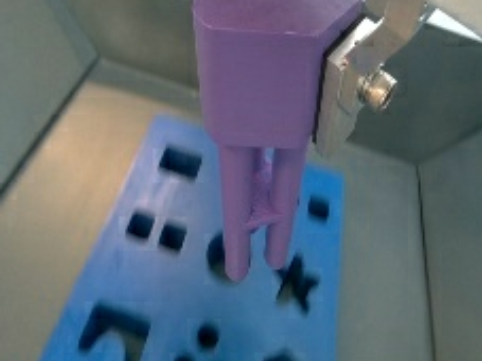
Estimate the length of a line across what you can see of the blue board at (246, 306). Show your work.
Real size ≈ 22.6 cm
Endpoints: (91, 253), (334, 336)
Size in the image = √((334 − 91)² + (336 − 253)²) = 257 px
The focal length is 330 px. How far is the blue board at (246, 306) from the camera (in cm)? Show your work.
Distance = focal length × real size / size in the image = 330 × 22.6 / 257 = 29.0 cm
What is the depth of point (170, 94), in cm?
48.3
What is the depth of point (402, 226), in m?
0.424
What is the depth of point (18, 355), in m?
0.294
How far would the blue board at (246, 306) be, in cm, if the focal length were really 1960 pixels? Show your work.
Distance = focal length × real size / size in the image = 1960 × 22.6 / 257 = 172.4 cm
